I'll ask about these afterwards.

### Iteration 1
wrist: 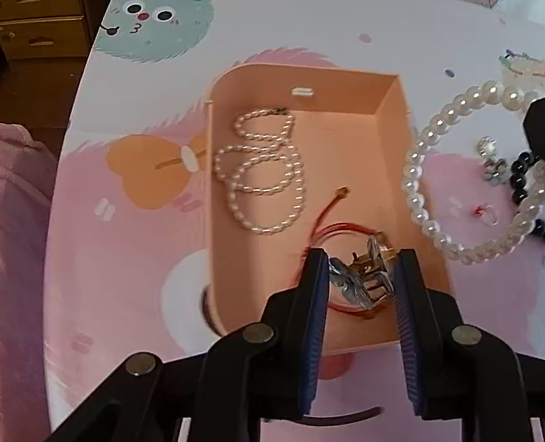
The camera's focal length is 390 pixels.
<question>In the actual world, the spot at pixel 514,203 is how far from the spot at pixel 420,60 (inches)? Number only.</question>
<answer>6.5</answer>
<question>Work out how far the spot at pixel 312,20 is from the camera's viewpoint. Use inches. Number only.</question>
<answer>12.9</answer>
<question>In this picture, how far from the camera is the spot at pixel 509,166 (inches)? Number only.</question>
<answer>11.5</answer>

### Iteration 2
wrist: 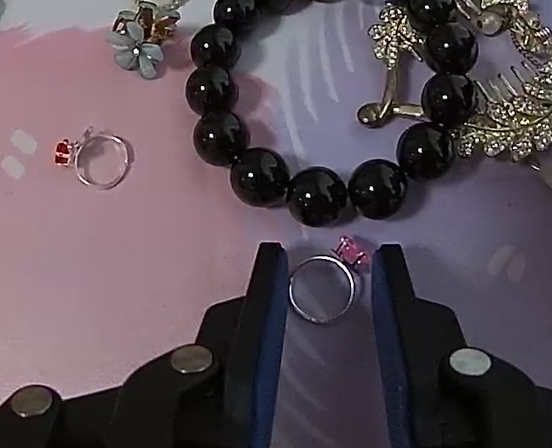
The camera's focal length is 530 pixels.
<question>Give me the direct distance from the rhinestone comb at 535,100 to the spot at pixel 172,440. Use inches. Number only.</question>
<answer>5.1</answer>

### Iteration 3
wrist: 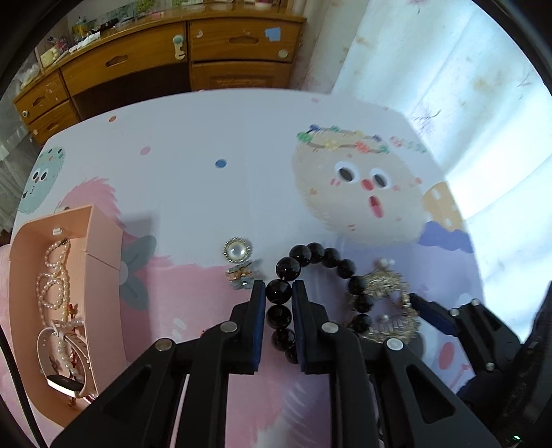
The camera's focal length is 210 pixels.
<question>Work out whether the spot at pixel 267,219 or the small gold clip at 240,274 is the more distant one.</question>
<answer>spot at pixel 267,219</answer>
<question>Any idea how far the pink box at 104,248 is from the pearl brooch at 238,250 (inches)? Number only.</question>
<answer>4.2</answer>

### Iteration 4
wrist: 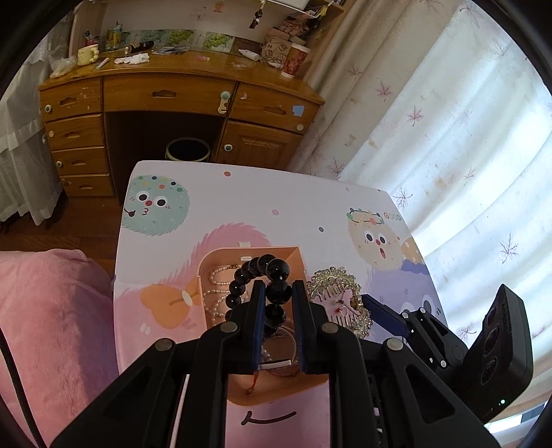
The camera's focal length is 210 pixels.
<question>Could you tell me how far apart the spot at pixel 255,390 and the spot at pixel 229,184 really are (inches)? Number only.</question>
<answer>12.7</answer>
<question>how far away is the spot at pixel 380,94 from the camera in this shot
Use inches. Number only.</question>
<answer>19.5</answer>

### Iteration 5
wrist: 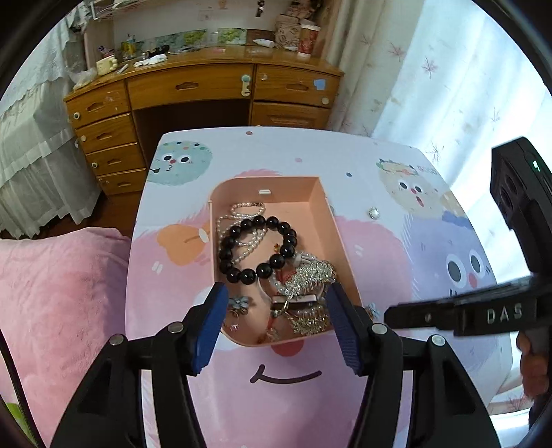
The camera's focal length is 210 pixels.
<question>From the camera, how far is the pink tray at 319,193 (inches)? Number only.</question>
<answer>9.9</answer>

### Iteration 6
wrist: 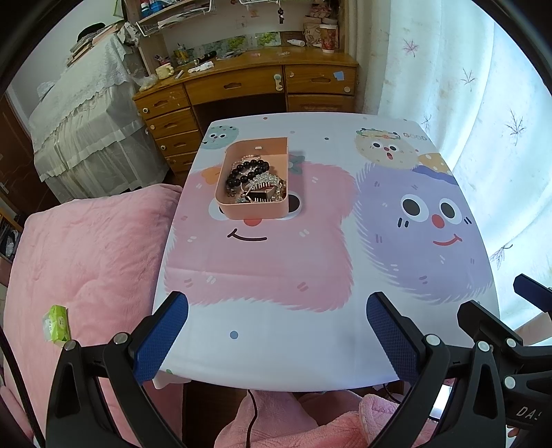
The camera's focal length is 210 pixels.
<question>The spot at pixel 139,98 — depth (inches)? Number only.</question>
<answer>31.9</answer>
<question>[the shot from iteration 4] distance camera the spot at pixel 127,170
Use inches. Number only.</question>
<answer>33.3</answer>
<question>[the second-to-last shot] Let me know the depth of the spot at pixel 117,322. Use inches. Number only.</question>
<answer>12.8</answer>
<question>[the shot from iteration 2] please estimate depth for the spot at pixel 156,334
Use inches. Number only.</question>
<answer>5.2</answer>
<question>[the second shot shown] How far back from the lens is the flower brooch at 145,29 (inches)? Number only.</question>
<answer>6.1</answer>
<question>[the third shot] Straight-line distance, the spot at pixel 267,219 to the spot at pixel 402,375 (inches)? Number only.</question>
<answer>5.9</answer>
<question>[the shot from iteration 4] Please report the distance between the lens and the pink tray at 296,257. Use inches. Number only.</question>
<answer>10.9</answer>
